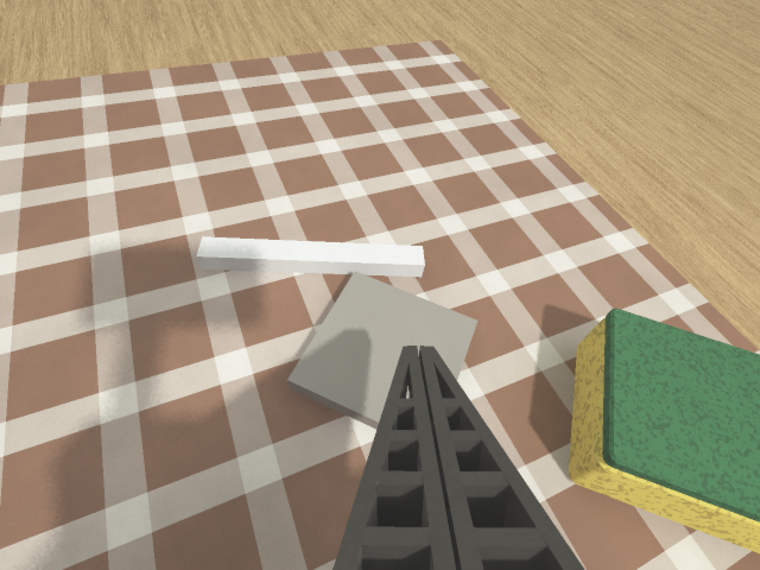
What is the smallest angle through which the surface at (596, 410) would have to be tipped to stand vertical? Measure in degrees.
Roughly 3°.
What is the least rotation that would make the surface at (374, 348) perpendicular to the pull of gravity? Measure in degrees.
Roughly 0°.
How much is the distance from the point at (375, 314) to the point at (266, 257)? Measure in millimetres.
Roughly 57 millimetres.
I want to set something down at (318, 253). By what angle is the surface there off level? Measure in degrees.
Roughly 0°.
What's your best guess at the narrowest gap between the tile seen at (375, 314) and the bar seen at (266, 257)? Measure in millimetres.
Roughly 4 millimetres.
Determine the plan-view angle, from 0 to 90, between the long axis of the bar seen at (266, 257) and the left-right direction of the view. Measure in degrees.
Roughly 2°.
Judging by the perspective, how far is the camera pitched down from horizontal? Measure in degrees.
Roughly 53°.
